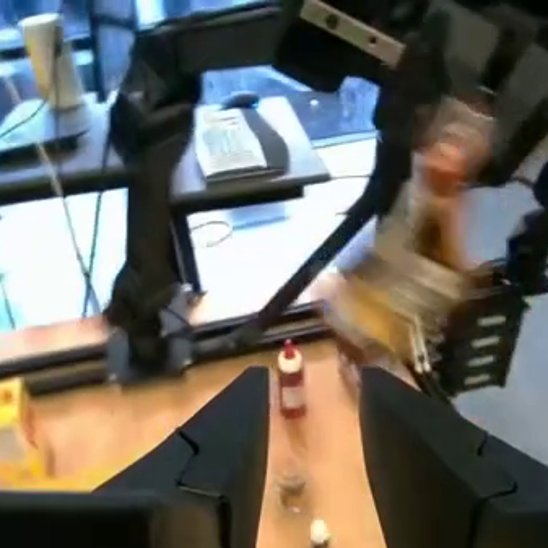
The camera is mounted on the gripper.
<question>Along the approach axis only, how far from the fingertips to the packet at x=418, y=267? A rough figure will do. Write numbers in words.</question>
<answer>ten centimetres</answer>
<question>What lateral correction lines the TCP up with the packet at x=418, y=267? A rough figure will do. Write numbers in words.</question>
<answer>five centimetres right</answer>
